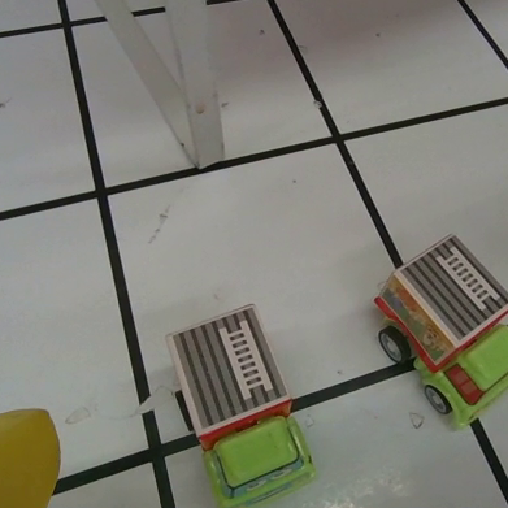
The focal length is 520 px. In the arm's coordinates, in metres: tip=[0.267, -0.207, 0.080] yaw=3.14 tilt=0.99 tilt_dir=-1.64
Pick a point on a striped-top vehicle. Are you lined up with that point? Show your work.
Striped-top vehicle: pixel (442, 304)
Where the gripper would land, going straight down: (290, 468)
Error right in the image ≈ 0.043 m
Error up in the image ≈ 0.044 m
Image right, in the arm's axes = (cos(yaw), sin(yaw)) = (cos(3.14), sin(3.14)) = (-1.000, 0.002)
Image up, in the arm's axes = (-sin(yaw), cos(yaw)) = (-0.002, -1.000)
Move = error right × image right + error up × image up = 0.043 × (-1.000, 0.002) + 0.044 × (-0.002, -1.000) = (-0.043, -0.044) m
Goal = tip + move = (0.267, -0.207) + (-0.043, -0.044) = (0.224, -0.251) m
Length of the move = √((-0.043)² + (-0.044)²) = 0.062 m
Lined up (within 0.02 m)? 0.062 ≥ 0.02, so no
